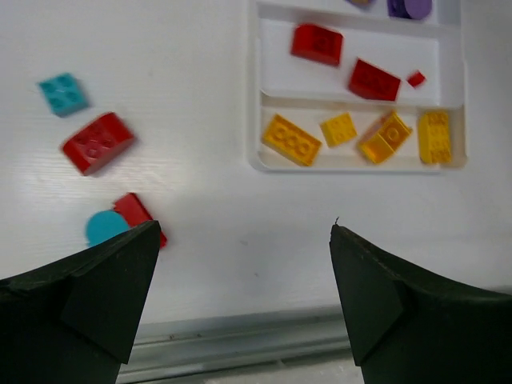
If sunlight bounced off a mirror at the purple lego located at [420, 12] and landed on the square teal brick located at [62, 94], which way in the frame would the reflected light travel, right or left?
left
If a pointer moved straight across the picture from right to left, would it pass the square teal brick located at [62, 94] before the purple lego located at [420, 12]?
no
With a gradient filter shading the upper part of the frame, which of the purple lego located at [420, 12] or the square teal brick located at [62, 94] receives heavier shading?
the purple lego
